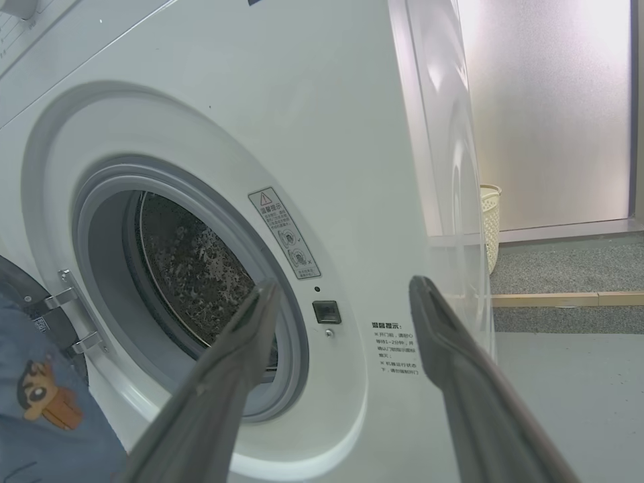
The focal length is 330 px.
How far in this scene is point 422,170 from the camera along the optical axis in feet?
0.68

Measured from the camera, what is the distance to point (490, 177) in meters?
1.08

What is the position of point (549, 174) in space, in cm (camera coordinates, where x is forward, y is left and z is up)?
(100.7, -72.9, 21.7)

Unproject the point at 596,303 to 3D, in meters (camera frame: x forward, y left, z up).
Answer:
(0.767, -0.682, -0.155)

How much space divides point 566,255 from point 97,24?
1.16 m

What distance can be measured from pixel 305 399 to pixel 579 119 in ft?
3.61

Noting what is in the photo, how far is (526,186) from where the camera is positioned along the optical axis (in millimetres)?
1050

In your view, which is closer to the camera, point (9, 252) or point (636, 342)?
point (9, 252)

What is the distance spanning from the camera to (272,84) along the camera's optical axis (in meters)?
0.21

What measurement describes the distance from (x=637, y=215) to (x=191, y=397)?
51.80 inches

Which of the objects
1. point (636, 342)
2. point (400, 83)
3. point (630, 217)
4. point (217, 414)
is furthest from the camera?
point (630, 217)

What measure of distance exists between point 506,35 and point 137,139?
1.05 m

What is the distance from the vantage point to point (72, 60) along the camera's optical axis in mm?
288

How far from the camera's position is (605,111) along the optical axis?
0.88 meters

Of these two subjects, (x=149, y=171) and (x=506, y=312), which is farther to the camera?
(x=506, y=312)

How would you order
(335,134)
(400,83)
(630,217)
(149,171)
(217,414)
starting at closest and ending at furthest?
(217,414), (400,83), (335,134), (149,171), (630,217)

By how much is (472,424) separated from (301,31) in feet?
0.69

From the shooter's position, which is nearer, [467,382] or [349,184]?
[467,382]

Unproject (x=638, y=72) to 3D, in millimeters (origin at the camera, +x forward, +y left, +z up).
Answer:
(803, -855, 458)

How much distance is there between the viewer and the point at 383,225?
0.721 feet

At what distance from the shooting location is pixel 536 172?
1.02m

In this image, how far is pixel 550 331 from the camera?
835mm

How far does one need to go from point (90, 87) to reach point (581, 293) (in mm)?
1019
